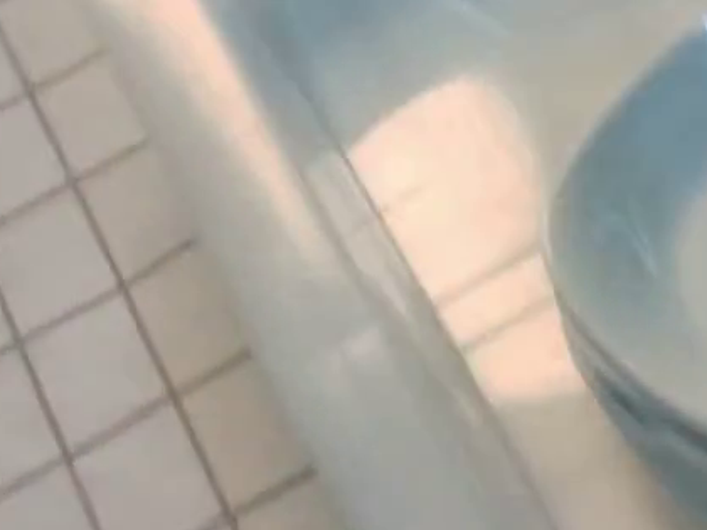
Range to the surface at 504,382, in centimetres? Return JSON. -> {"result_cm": 47.9}
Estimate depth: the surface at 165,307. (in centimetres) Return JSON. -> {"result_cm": 53.2}
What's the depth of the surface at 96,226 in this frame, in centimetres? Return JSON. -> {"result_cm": 55.7}
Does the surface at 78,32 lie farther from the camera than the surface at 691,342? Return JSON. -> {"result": true}
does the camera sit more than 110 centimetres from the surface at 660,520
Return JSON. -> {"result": false}
